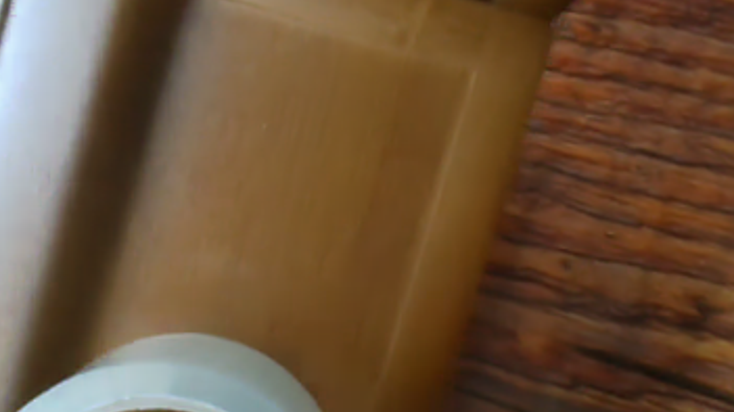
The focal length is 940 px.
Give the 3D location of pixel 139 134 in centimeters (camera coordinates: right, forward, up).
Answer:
(-7.7, 31.7, 2.4)

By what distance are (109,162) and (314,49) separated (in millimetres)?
79

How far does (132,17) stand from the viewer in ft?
1.035

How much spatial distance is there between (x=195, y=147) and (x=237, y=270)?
0.044 m

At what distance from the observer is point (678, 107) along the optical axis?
1.935 ft

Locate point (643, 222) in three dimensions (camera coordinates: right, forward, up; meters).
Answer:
(0.170, 0.589, -0.011)

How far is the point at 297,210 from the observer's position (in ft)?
1.043

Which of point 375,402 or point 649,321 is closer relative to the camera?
point 375,402

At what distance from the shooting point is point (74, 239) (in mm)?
317

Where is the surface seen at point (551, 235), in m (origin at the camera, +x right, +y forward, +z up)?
(0.114, 0.588, -0.018)

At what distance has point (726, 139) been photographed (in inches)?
23.22

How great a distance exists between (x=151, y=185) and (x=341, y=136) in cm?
6.6

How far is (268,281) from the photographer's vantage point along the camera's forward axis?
318mm

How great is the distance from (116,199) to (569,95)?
350 millimetres

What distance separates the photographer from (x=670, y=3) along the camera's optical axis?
591 mm

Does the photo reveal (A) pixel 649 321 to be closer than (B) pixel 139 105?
No

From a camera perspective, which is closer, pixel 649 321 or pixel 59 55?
pixel 59 55

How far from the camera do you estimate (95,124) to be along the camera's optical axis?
1.038 feet

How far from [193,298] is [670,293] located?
1.202 ft

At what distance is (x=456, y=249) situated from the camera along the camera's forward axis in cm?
31.8

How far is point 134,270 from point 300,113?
0.253ft
